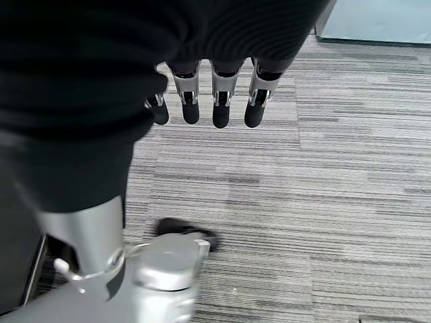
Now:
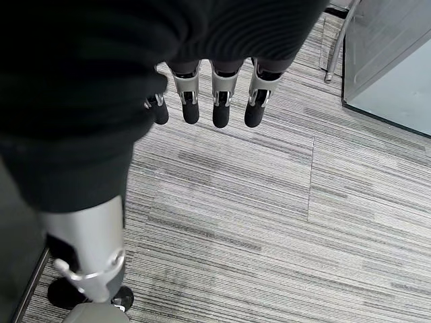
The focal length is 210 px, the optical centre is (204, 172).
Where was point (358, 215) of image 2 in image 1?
[354, 134]
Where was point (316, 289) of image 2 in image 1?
[321, 206]
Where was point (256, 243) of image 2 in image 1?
[254, 178]
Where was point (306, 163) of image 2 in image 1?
[291, 100]
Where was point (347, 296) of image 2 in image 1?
[356, 208]
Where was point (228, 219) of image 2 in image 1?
[224, 162]
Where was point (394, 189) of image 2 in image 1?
[390, 102]
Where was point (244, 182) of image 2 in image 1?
[233, 129]
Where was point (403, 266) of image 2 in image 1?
[415, 171]
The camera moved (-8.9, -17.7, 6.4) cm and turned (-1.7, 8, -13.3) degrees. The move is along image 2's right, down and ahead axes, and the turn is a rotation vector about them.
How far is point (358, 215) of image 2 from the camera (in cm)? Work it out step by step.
Match in image 1: (354, 134)
Lens distortion: small
Corrected for the turn = (354, 134) rotated by (1.7, -8, 13.3) degrees = (319, 161)
Parallax in y = 161 - 215 = -54 px
Pixels from centre = 161 - 172 = -11 px
Depth = (focal length * move down - pixels from centre * move ahead) / parallax = (210 * (-17.7) - (-11) * 6.4) / (-54) = (-3717 - (-70.4)) / (-54) = -3646.6 / (-54) = 67.5 cm
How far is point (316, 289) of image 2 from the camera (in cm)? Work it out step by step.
Match in image 1: (321, 206)
Lens distortion: small
Corrected for the turn = (321, 206) rotated by (1.7, -8, 13.3) degrees = (276, 219)
Parallax in y = 219 - 289 = -70 px
Pixels from centre = 219 - 172 = 47 px
Depth = (focal length * move down - pixels from centre * move ahead) / parallax = (210 * (-17.7) - 47 * 6.4) / (-70) = (-3717 - 300.8) / (-70) = -4017.8 / (-70) = 57.4 cm
